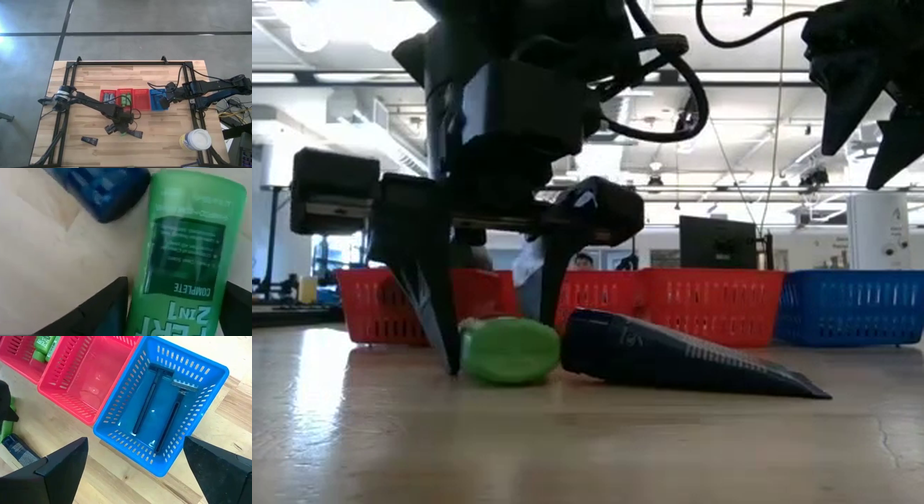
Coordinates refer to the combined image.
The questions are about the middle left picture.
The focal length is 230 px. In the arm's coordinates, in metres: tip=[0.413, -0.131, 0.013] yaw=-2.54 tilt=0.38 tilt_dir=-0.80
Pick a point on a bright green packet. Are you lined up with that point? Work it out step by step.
Bright green packet: pixel (189, 259)
Spot straight below the gripper: (172, 288)
Offset right in the image ≈ 0.005 m
Offset up in the image ≈ 0.013 m
Image right, in the arm's axes = (cos(yaw), sin(yaw)) = (cos(-2.54), sin(-2.54)) = (-0.824, -0.566)
Image up, in the arm's axes = (-sin(yaw), cos(yaw)) = (0.566, -0.824)
Move = offset right * image right + offset up * image up = 0.005 * (-0.824, -0.566) + 0.013 * (0.566, -0.824) = (0.003, -0.014) m
New position = tip + move = (0.413, -0.131) + (0.003, -0.014) = (0.416, -0.145) m
Length of the move = sqrt(0.003^2 + (-0.014)^2) = 0.014 m
Lined up (within 0.02 m)? 0.014 < 0.02, so yes
